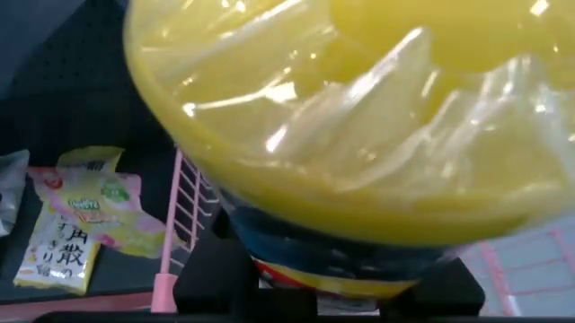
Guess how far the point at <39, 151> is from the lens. Its depth is about 623 millimetres.
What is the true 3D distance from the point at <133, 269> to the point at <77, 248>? It comes to 105 millimetres.
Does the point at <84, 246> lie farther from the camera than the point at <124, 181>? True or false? true
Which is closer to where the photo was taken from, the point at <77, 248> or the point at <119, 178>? the point at <119, 178>
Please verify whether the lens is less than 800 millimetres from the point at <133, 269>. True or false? true
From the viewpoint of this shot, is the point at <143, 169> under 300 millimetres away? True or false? false
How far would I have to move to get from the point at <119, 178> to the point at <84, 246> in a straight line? Roughly 233 millimetres in a straight line.
